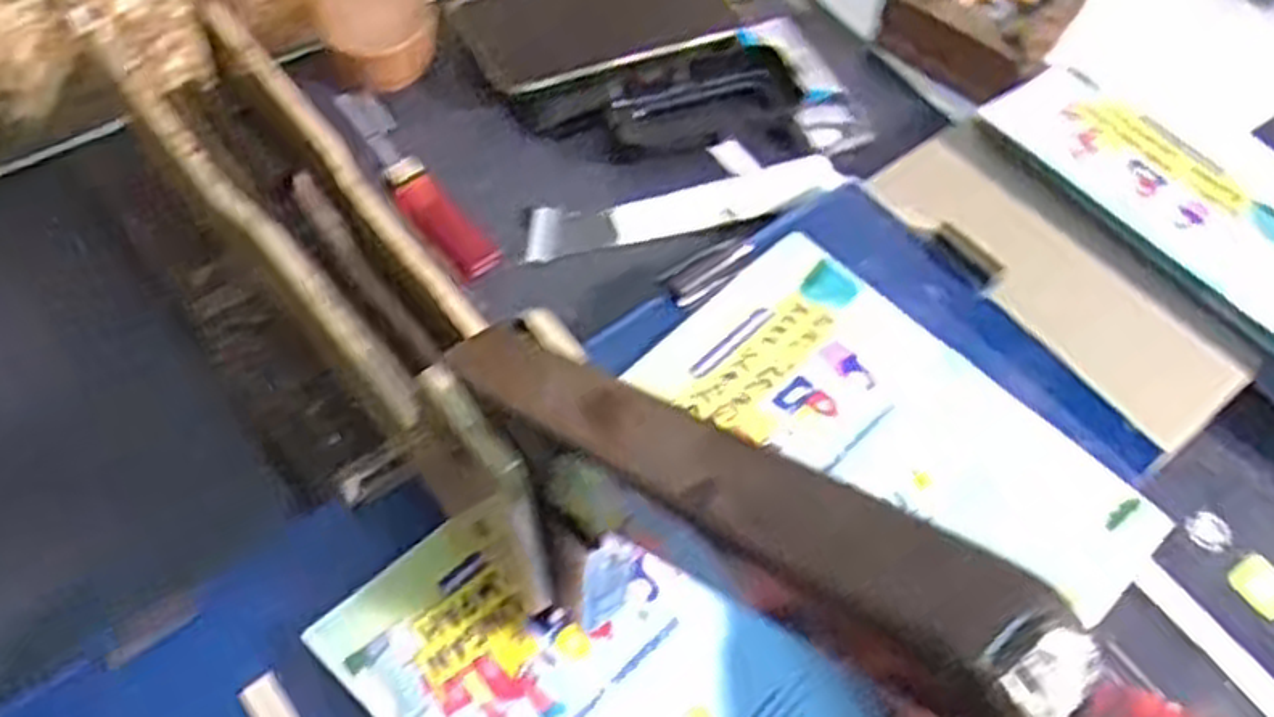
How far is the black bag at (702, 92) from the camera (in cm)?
61.7
